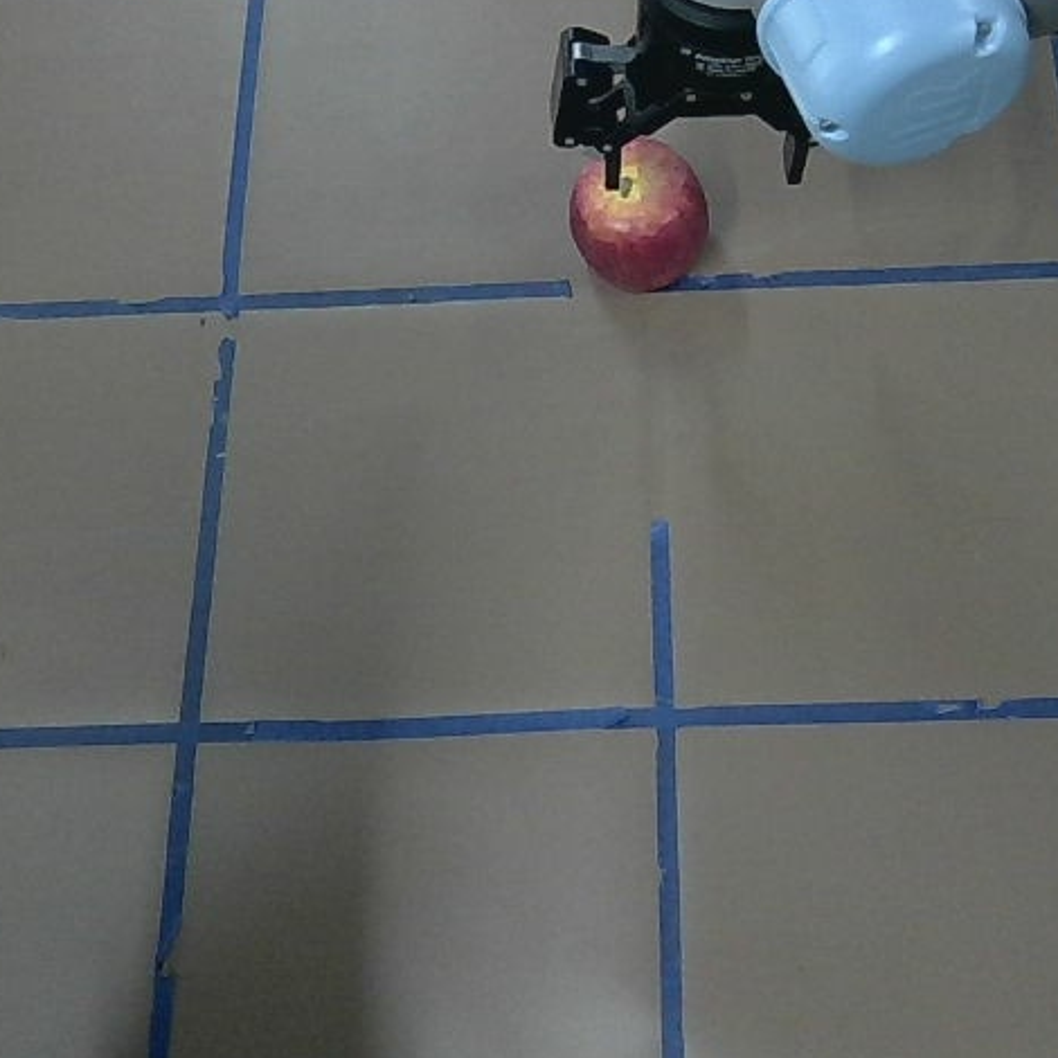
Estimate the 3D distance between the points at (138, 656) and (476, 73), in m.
0.39
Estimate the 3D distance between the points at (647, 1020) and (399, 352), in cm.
36.4
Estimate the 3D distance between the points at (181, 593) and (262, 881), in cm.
15.4
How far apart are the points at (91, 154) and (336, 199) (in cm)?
15.6
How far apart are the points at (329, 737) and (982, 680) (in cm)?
32.9
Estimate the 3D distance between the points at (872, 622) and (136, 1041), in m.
0.41
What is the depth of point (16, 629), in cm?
82.6
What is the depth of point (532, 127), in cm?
93.6
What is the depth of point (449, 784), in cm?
77.6
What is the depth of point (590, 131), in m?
0.75
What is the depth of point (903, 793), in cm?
76.6
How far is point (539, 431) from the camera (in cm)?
85.5
